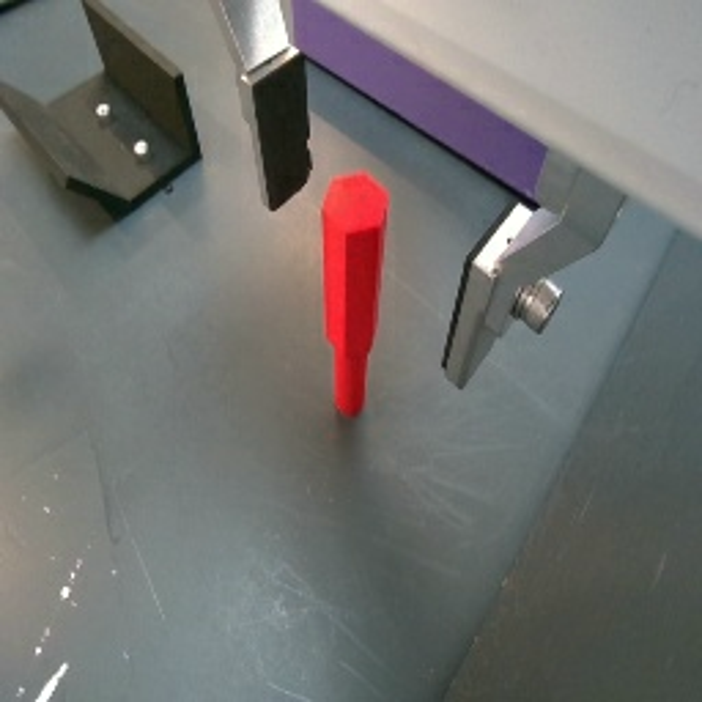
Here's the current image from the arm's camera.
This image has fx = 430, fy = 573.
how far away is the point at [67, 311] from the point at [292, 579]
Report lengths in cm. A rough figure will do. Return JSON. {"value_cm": 18}
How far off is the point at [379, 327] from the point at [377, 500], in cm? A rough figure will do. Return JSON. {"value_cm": 8}
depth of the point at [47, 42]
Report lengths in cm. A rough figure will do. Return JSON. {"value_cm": 37}
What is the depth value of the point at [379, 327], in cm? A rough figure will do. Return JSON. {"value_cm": 24}
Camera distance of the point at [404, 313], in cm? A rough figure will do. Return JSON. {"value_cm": 25}
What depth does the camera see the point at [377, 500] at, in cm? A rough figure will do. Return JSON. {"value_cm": 20}
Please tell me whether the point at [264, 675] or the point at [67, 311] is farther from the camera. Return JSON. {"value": "point at [67, 311]"}
